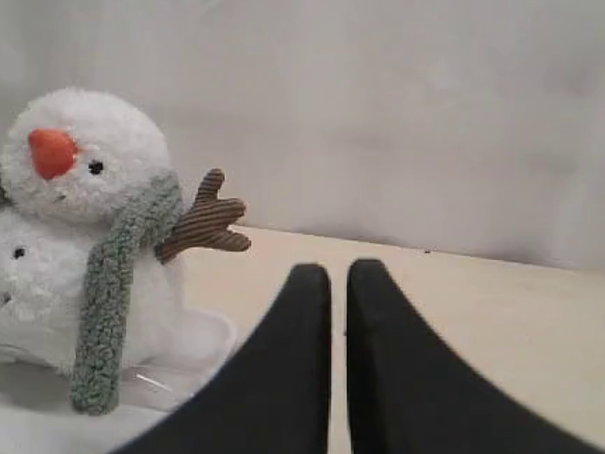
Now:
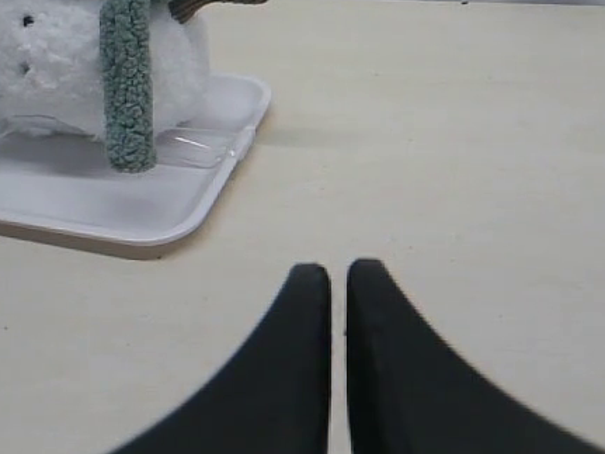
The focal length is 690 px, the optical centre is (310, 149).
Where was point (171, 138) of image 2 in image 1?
[134, 375]
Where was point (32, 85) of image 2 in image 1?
[10, 315]
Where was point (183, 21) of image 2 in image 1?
[165, 262]
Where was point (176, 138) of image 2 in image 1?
[138, 376]
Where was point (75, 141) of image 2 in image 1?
[37, 369]
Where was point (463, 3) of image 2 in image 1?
[426, 252]
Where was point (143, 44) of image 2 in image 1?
[126, 287]
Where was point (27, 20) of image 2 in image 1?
[18, 252]
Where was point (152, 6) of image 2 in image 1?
[139, 250]
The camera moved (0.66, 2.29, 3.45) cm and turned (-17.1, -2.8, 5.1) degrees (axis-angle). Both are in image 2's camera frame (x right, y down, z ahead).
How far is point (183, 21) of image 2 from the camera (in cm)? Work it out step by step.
In image 1: (165, 262)
Lens distortion: small
Corrected for the turn = (165, 262) rotated by (17.1, 2.8, -5.1) degrees = (202, 65)
Disparity in y = 65 - 21 = 44 px
Pixels from centre = 65 - 149 = -84 px
Depth = (focal length · move down - pixels from centre · move ahead) / disparity = (690 · 2.29 - (-84) · 3.45) / 44 = (1580.1 - (-289.8)) / 44 = 1869.9 / 44 = 42.5 cm
